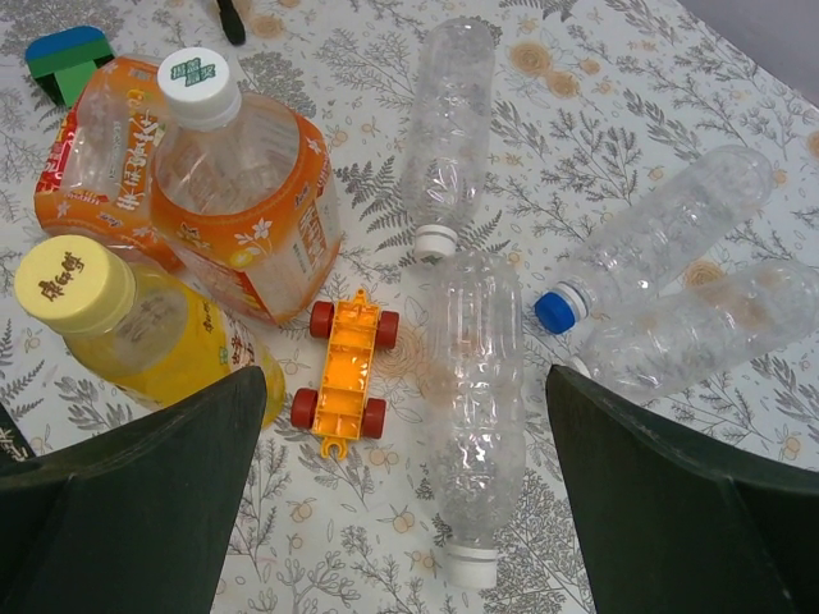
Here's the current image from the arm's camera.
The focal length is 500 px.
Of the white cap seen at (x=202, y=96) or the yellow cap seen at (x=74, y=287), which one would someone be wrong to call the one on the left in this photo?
the white cap
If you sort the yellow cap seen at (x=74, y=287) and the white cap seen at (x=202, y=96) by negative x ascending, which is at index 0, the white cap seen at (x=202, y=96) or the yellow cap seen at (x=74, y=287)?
the white cap
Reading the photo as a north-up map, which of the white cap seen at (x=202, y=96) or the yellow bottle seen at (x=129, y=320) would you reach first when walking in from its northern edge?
the white cap
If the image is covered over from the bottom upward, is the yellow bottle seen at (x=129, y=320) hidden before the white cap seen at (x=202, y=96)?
yes
